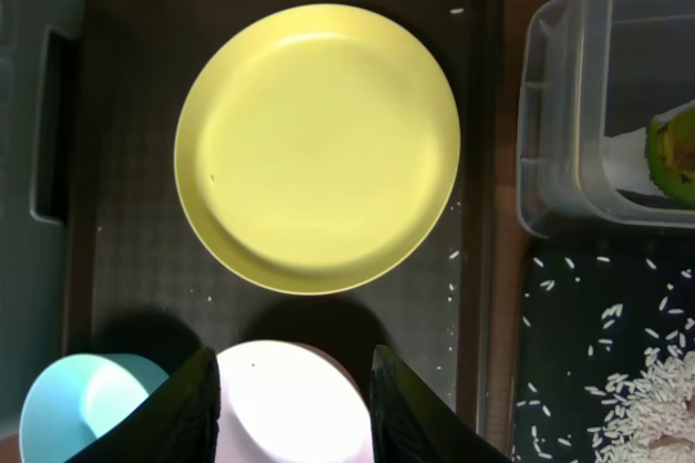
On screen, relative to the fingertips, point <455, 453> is lower.
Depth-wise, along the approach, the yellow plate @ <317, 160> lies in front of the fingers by 20.2 centimetres.
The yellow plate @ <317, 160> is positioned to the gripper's right.
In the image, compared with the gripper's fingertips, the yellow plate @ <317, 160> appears higher.
